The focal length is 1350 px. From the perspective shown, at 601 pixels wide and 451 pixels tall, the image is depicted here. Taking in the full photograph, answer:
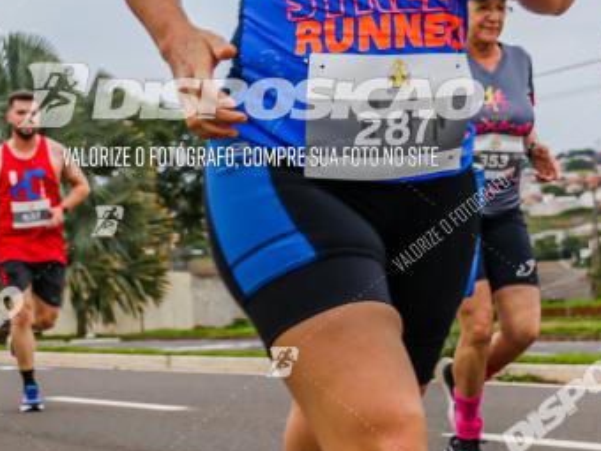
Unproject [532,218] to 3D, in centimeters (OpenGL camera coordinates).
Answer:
(997, 33, -5822)

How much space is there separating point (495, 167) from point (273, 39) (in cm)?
384

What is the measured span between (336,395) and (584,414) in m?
6.24

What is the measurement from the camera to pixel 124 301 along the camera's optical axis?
95.0ft

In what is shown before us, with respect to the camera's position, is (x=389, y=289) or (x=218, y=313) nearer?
(x=389, y=289)

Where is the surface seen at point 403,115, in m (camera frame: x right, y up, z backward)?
(0.18, 0.20, -2.40)

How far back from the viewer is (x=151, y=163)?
3155cm

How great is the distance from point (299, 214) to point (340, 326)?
0.22 metres

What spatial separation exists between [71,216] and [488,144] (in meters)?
20.7

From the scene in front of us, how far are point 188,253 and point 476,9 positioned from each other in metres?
47.3

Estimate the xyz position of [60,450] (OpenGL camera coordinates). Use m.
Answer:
(-1.30, -1.21, -7.39)

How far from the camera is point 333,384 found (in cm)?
217

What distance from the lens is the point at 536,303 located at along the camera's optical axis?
6.13m

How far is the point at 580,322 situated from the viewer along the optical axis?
27.1 m

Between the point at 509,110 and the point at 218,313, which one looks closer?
the point at 509,110

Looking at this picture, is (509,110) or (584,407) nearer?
(509,110)

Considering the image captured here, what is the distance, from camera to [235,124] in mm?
2345

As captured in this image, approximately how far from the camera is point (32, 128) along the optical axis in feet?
31.9

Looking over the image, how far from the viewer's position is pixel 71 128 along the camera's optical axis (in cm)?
2639

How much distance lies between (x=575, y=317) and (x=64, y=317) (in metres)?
14.4

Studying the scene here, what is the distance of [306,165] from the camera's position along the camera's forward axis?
2351 mm

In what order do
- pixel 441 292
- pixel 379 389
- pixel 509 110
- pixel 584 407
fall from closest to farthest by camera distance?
pixel 379 389
pixel 441 292
pixel 509 110
pixel 584 407

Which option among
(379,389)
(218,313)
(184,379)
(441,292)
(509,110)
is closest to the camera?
(379,389)
